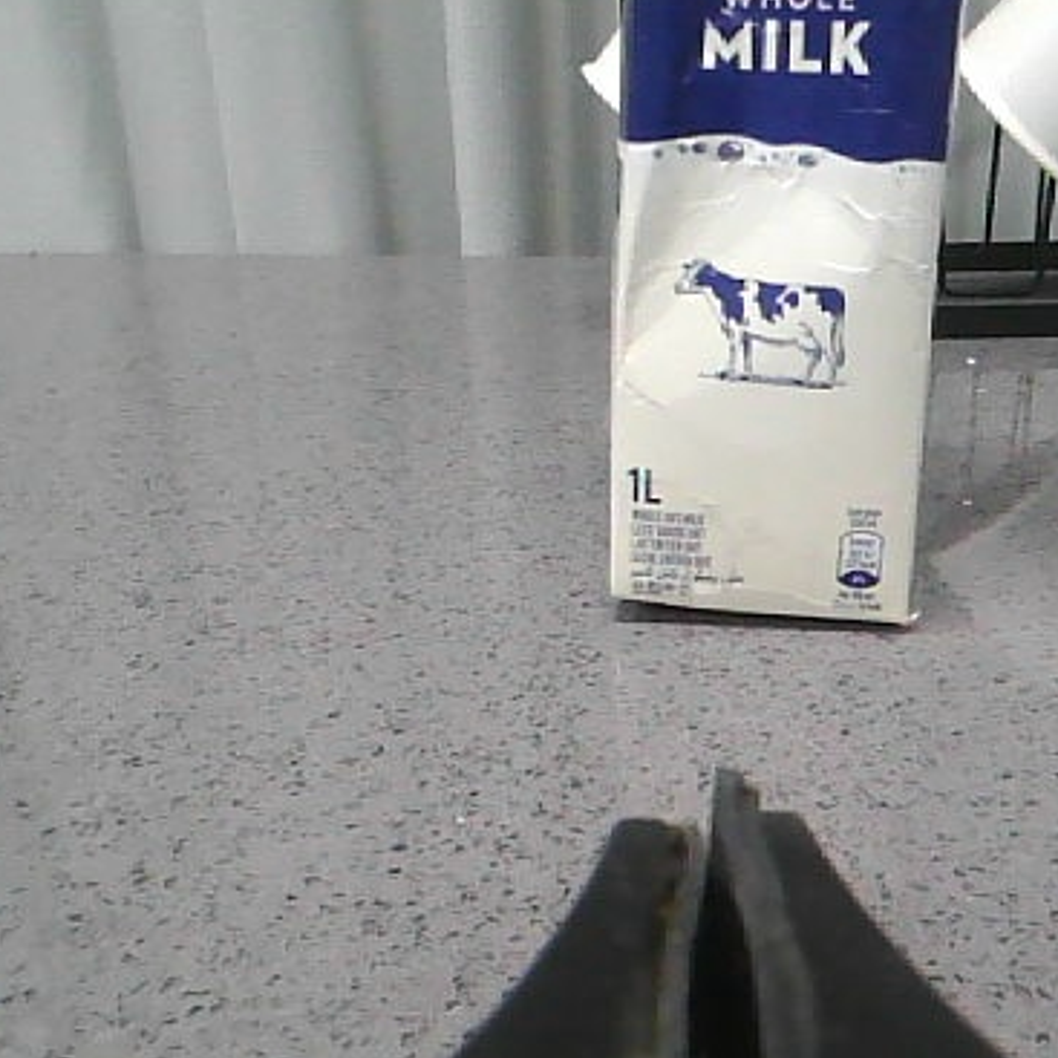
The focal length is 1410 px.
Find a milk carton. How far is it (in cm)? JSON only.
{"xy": [791, 82], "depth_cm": 29.9}
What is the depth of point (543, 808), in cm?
27.9
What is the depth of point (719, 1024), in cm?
10.8
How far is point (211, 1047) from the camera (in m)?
0.221
